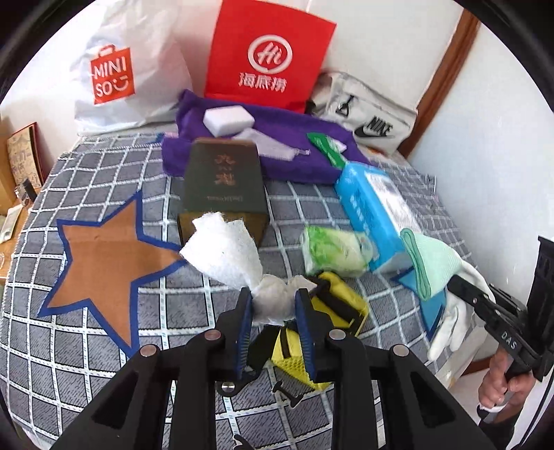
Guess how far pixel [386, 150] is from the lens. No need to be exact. ~519 mm
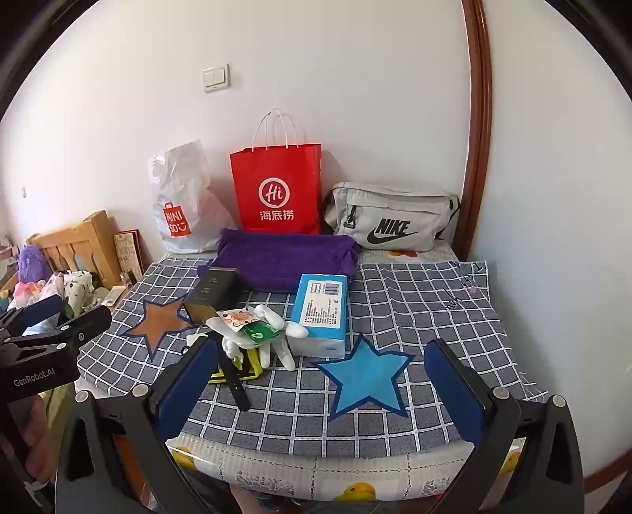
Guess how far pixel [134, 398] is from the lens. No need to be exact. ~55 mm
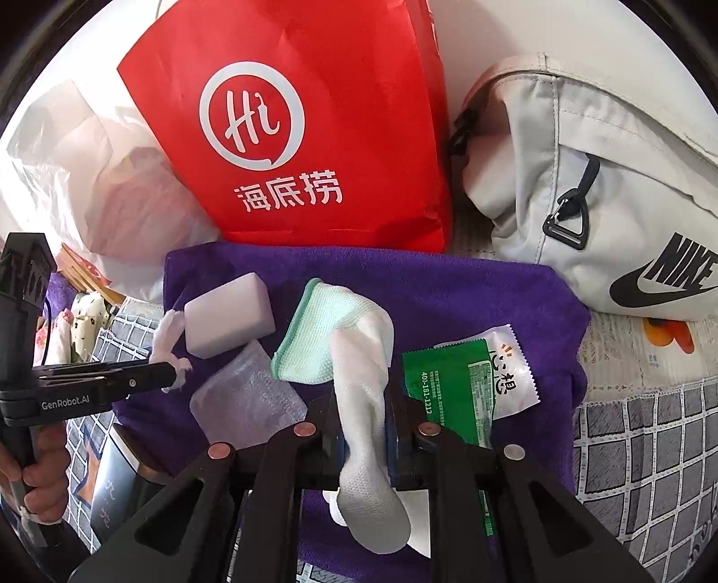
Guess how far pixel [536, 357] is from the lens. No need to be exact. ~146 mm
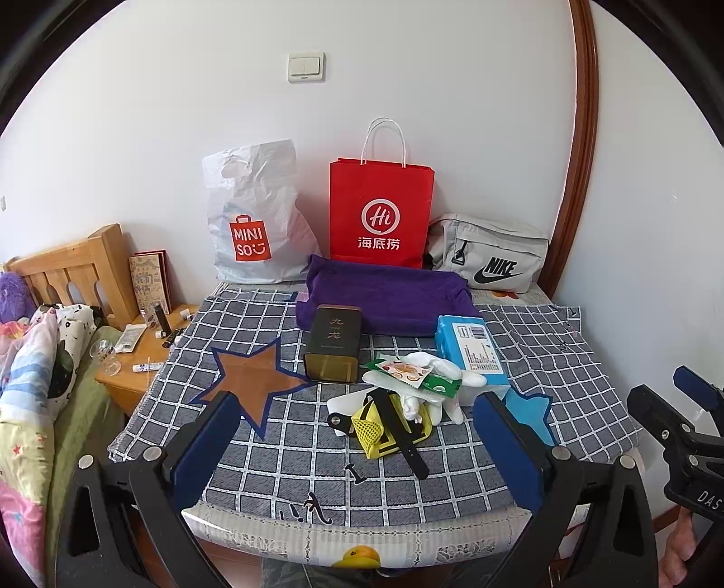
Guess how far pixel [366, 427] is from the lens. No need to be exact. ~310 mm
